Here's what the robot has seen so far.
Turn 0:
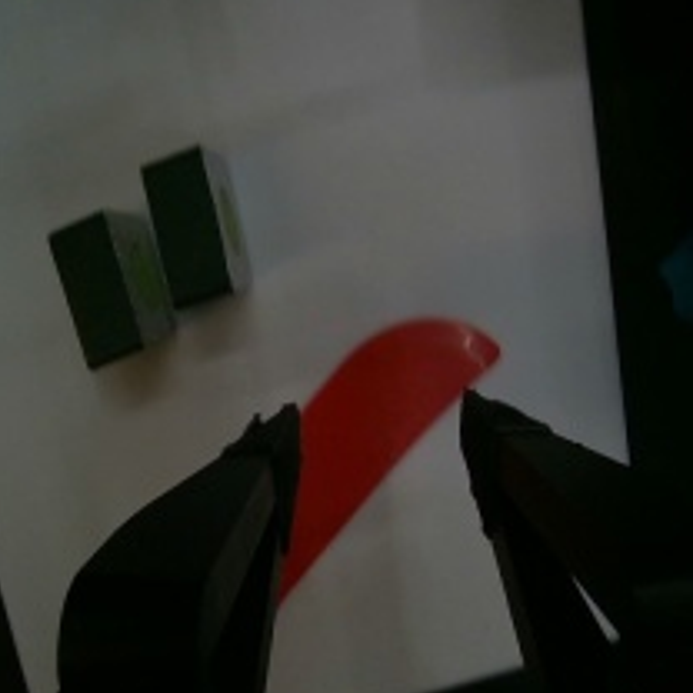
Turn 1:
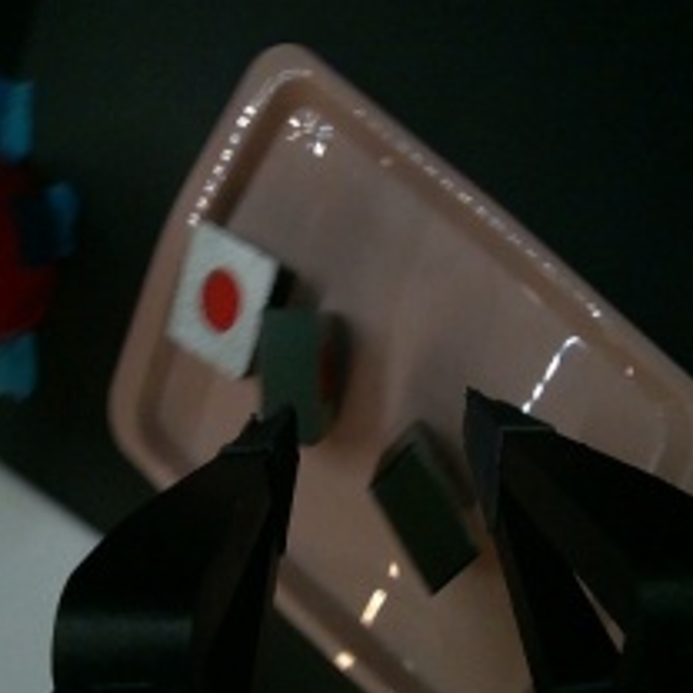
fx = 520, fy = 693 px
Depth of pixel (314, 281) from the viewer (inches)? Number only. 9.4
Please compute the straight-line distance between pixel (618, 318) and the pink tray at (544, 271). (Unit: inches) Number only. 1.2
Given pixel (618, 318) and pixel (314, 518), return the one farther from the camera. pixel (314, 518)
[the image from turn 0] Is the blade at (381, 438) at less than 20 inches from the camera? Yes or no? Yes.
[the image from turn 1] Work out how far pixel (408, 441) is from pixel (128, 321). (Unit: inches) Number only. 5.7
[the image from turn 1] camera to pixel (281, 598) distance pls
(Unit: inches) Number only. 9.0
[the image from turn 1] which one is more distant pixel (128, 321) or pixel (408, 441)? pixel (128, 321)
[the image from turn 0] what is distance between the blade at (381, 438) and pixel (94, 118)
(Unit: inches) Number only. 5.7
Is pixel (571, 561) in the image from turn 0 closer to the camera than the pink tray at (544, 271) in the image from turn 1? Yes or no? Yes.
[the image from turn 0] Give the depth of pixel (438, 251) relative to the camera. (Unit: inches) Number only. 8.2
